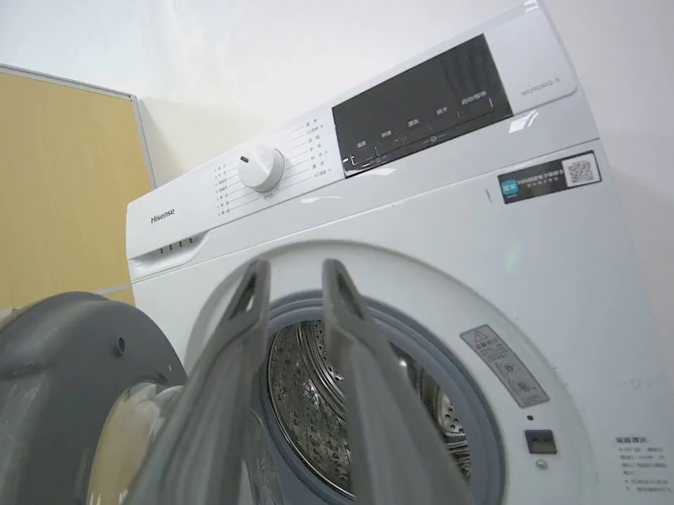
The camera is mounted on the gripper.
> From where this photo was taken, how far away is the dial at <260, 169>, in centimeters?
About 38.1 centimeters.
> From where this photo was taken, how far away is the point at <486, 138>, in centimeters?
About 29.9 centimeters.
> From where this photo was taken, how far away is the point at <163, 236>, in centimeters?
About 47.5 centimeters.
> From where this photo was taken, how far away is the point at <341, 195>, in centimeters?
About 35.6 centimeters.
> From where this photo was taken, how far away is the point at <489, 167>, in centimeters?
About 29.7 centimeters.
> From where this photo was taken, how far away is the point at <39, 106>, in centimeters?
About 80.3 centimeters.
